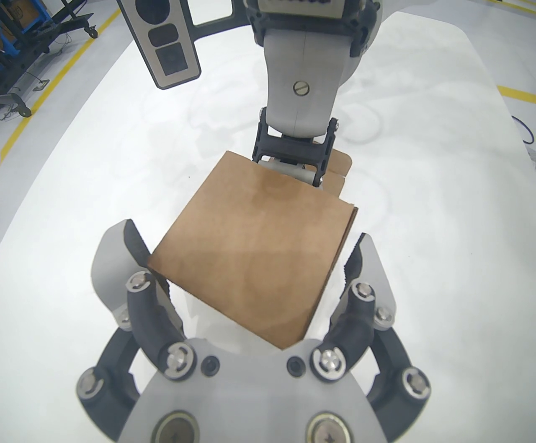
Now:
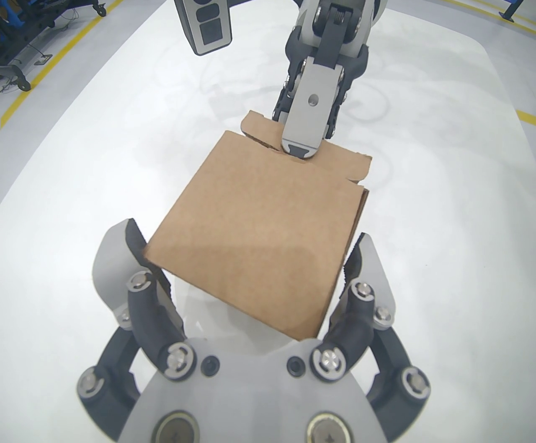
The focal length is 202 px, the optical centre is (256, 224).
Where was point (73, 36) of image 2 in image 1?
[67, 60]
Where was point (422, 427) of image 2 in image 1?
hidden
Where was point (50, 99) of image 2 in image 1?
[51, 123]
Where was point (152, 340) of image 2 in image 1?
on the gripper
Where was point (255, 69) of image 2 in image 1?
[235, 81]
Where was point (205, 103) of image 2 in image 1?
[190, 118]
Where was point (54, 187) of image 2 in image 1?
[55, 210]
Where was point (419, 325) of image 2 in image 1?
[408, 315]
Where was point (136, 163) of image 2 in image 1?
[128, 181]
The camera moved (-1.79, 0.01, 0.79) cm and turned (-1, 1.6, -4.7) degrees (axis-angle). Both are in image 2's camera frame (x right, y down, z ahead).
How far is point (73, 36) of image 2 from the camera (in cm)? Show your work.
Same point in image 1: (67, 60)
Lens distortion: too large to triangulate
Estimated depth ≈ 139.4 cm
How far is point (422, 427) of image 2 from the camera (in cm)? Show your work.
Same point in image 1: hidden, so can't triangulate
Estimated depth ≈ 12.4 cm
